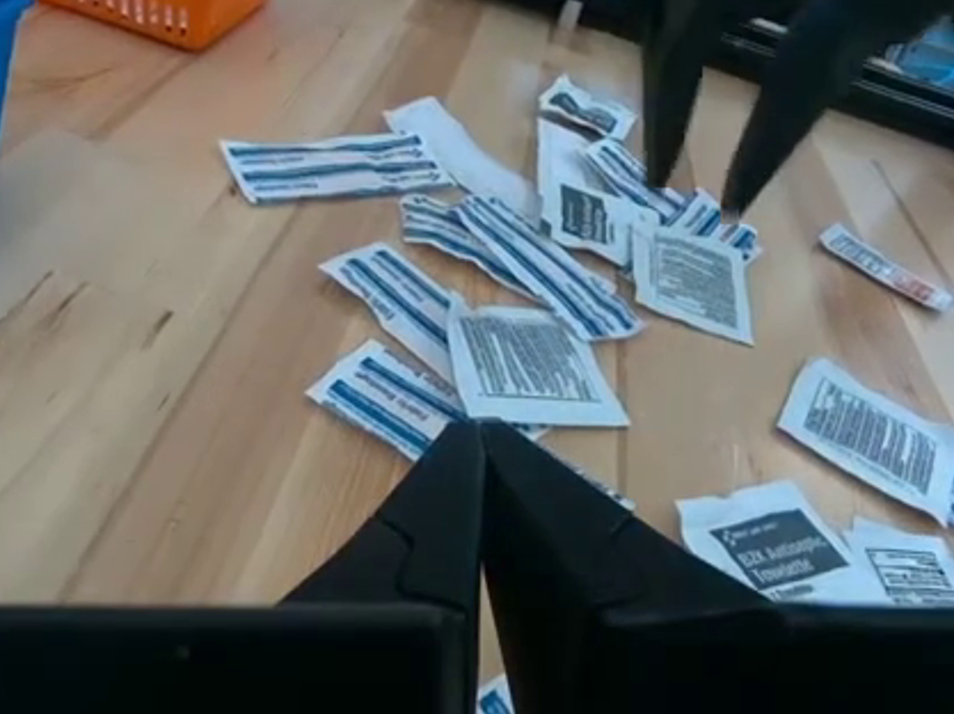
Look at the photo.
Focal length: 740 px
**Question:** Measuring how far the blue-striped white packet at x=351, y=165 is from the thin white packet at x=529, y=374, with the tape's end hooked on the thin white packet at x=529, y=374, which way does the tape run across the photo: left or right? Format: JSON
**Answer:** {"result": "left"}

**Question:** If the blue-striped white packet at x=351, y=165 started tipping sideways toward the thin white packet at x=529, y=374, which side of the blue-striped white packet at x=351, y=165, left or right as the camera sees it, would need a brace? Format: JSON
**Answer:** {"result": "right"}

